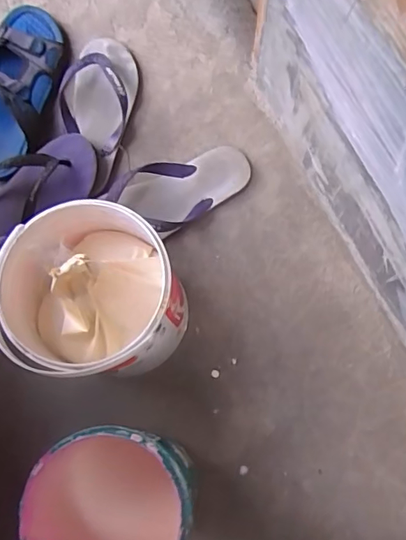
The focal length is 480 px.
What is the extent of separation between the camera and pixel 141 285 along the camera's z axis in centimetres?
54.7

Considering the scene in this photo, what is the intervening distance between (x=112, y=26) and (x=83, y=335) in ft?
1.733

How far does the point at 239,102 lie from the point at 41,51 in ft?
1.007

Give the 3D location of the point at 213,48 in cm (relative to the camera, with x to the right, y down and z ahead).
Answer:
(1.7, -33.8, 75.6)

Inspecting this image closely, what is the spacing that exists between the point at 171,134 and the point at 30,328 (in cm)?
35.2

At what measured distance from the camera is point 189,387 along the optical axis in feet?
2.110

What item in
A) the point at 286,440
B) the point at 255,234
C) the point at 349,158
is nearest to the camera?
the point at 349,158

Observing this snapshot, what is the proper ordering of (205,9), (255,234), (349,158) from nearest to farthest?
(349,158) < (255,234) < (205,9)

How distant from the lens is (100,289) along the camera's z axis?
52.0 cm

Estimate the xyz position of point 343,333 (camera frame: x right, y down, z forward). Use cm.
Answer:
(18.9, 8.6, 63.1)

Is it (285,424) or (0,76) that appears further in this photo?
(0,76)

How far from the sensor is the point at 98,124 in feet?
2.407

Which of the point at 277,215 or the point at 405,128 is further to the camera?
the point at 277,215

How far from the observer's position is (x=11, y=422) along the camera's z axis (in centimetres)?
65.7

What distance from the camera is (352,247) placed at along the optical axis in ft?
2.110

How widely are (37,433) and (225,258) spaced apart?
1.149 ft

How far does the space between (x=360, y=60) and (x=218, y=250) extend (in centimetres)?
30.9

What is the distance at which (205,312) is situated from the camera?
0.664m

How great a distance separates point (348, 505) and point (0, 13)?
0.898 m

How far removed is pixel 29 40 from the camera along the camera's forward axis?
29.44 inches

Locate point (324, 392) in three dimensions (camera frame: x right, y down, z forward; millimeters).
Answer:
(162, 163, 620)

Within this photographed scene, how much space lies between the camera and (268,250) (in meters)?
0.676

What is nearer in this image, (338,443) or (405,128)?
(405,128)
